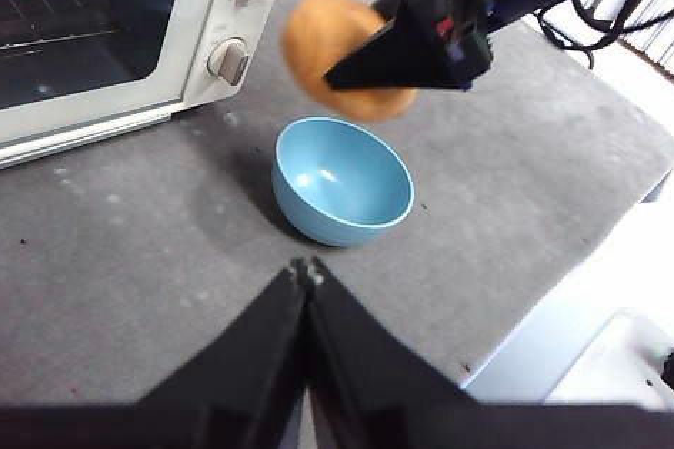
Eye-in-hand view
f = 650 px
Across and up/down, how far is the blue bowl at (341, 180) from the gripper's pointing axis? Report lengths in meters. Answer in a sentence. The in-plane displacement from the gripper axis to the blue bowl at (341, 180) amounts to 0.031 meters right and 0.154 meters down.
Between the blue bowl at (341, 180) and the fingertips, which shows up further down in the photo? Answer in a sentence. In the photo, the fingertips appear further down.
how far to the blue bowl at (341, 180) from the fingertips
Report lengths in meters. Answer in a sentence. The Euclidean distance from the gripper fingertips to the blue bowl at (341, 180) is 0.443 meters.
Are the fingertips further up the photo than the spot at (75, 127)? No.
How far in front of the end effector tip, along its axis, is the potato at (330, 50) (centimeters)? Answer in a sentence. The forward distance from the fingertips along the gripper's axis to the potato at (330, 50) is 32.3 centimeters.
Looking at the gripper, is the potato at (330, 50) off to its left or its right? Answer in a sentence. To line up with the potato at (330, 50), the gripper must shift right.
